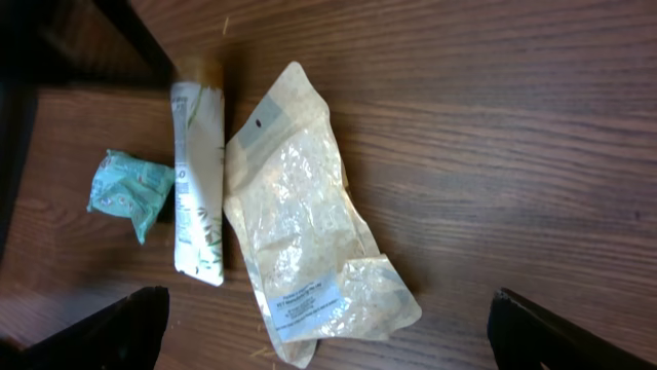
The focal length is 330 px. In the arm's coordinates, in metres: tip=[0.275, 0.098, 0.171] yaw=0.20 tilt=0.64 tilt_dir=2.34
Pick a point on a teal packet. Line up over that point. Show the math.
Teal packet: at (133, 181)
Going straight down, the gripper lands at: (412, 249)
Offset right in the image ~ -0.290 m
Offset up in the image ~ 0.063 m
Image right, in the arm's axes = (cos(yaw), sin(yaw)) = (cos(0.20), sin(0.20)) = (0.980, 0.199)
Image up, in the arm's axes = (-sin(yaw), cos(yaw)) = (-0.199, 0.980)
Move = offset right * image right + offset up * image up = -0.290 * (0.980, 0.199) + 0.063 * (-0.199, 0.980) = (-0.297, 0.004) m
Goal = tip + move = (0.275, 0.098) + (-0.297, 0.004) = (-0.022, 0.102) m
Length of the move = sqrt((-0.297)**2 + 0.004**2) = 0.297 m
Lined up to begin with (within 0.02 m)? 0.297 >= 0.02, so no
